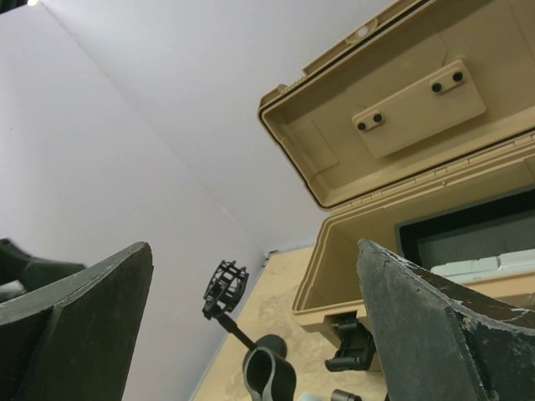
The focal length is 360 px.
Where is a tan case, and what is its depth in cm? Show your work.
Position in the image: (441, 113)
Edges: (356, 29), (477, 200)
Apparent span = sqrt((477 - 356)^2 + (200 - 29)^2) = 209 px
Actual span ≈ 30.3 cm
Depth = focal length * actual span / apparent span = 360 * 30.3 / 209 = 52.2 cm
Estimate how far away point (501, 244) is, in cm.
51.7
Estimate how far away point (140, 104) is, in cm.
98.1
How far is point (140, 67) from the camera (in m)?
0.901
